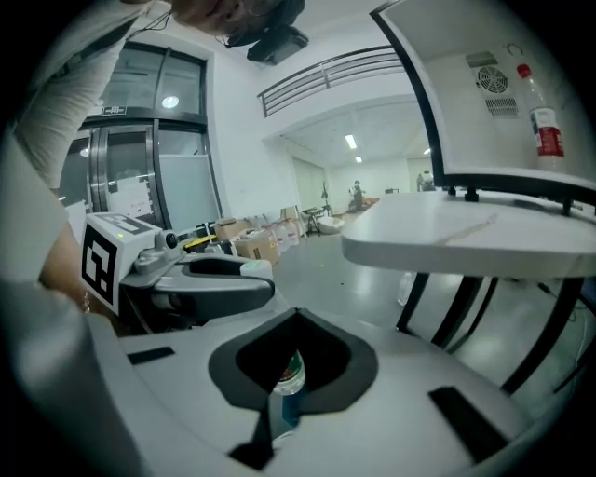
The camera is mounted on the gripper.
[request] In this picture, how far from the camera is the spot at (265, 173)?
1) 11 feet
2) 6 feet
[reply] 1
[request] Is the spot at (269, 141) nearer than 7.7 feet to the camera or not?
1) No
2) Yes
[reply] 1
[request] between the spot at (298, 130) and the spot at (224, 212) which is further from camera
1) the spot at (298, 130)
2) the spot at (224, 212)
[reply] 1
[request] How far into the scene is the spot at (288, 262), counting from the camera?
1) 4 feet
2) 2 feet
3) 7 feet
4) 1 foot
[reply] 3
